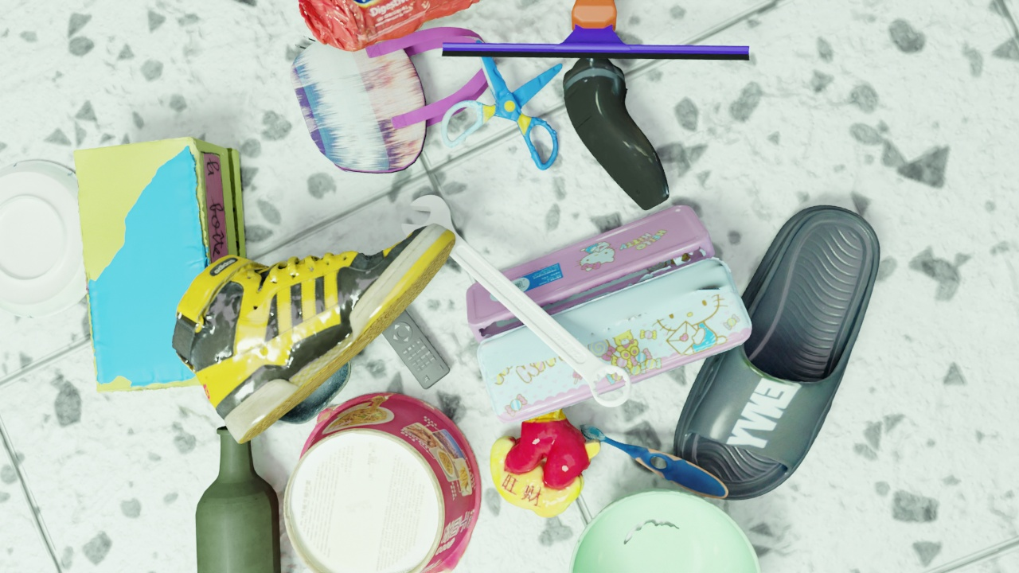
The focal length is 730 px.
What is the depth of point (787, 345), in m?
0.552
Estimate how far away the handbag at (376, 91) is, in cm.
65.0
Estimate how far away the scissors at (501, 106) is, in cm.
63.9
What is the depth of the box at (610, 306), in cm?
59.8
